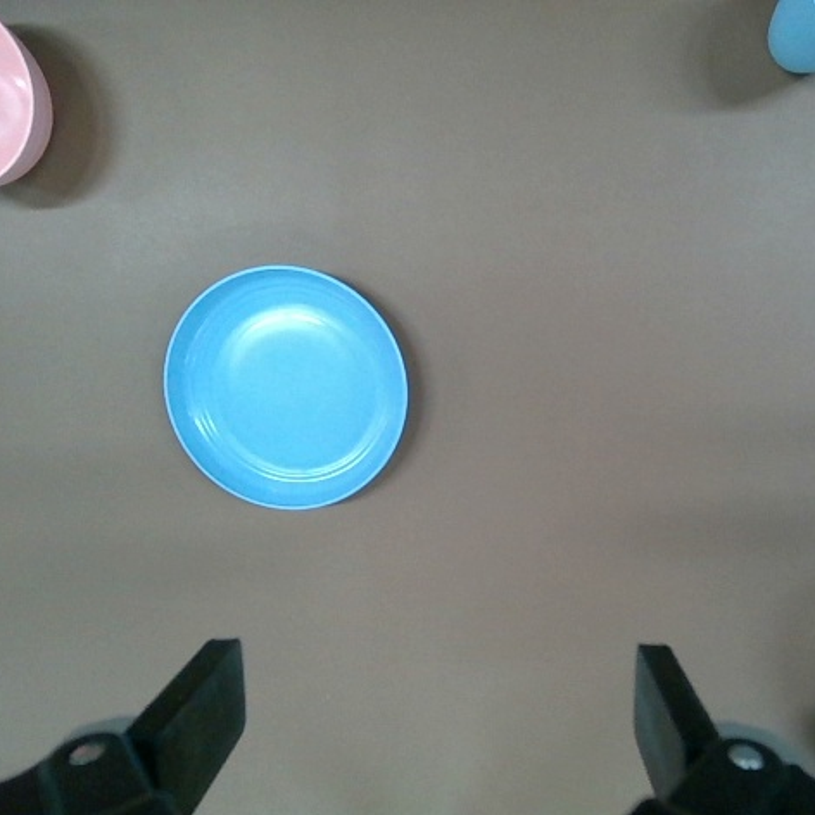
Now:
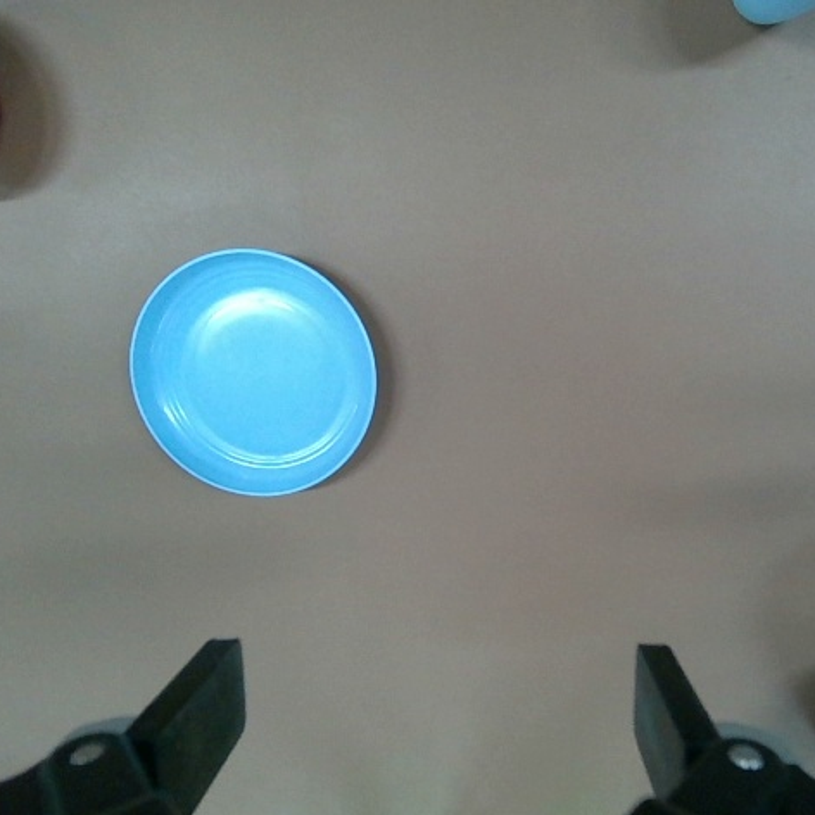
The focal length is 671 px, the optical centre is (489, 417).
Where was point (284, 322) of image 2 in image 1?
[317, 338]
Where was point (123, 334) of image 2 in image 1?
[158, 343]
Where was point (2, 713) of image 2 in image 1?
[10, 717]
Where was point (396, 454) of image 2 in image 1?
[421, 473]
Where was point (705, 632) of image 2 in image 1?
[718, 662]
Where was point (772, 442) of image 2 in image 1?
[792, 476]
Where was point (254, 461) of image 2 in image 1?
[281, 475]
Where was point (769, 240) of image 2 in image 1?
[796, 279]
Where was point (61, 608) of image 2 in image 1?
[77, 613]
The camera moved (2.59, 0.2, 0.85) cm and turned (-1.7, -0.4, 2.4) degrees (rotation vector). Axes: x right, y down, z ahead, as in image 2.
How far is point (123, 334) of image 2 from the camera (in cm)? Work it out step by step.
Same point in image 1: (158, 343)
Lens distortion: small
Corrected for the turn = (158, 343) rotated by (1.7, 0.4, -2.4) degrees = (159, 337)
Shift in x = 159 - 123 = 36 px
Pixels from centre = 159 - 489 = -330 px
Depth = (focal length * move right - pixels from centre * move ahead) / shift = (671 * 2.59 - (-330) * 0.85) / 36 = (1737.89 - (-280.5)) / 36 = 2018.39 / 36 = 56.1 cm
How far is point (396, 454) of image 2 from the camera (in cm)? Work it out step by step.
Same point in image 1: (421, 473)
Lens distortion: small
Corrected for the turn = (421, 473) rotated by (1.7, 0.4, -2.4) degrees = (428, 456)
Shift in x = 428 - 396 = 32 px
Pixels from centre = 428 - 489 = -61 px
Depth = (focal length * move right - pixels from centre * move ahead) / shift = (671 * 2.59 - (-61) * 0.85) / 32 = (1737.89 - (-51.85)) / 32 = 1789.74 / 32 = 55.9 cm
